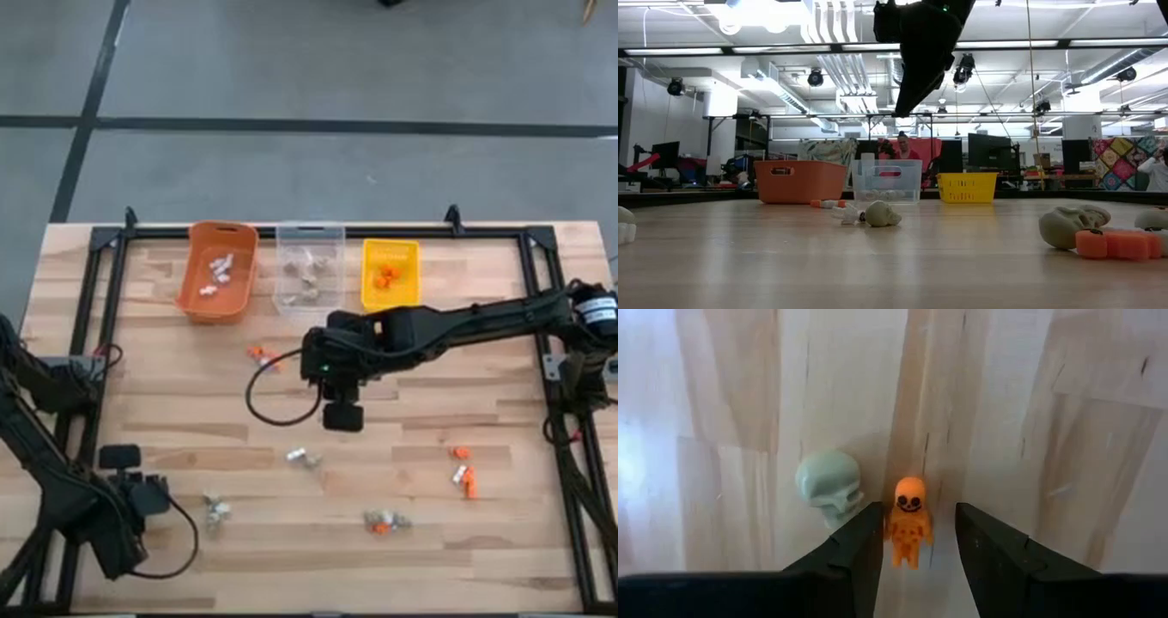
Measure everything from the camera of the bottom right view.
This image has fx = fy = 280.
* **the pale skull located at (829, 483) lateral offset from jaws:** left by 0.033 m
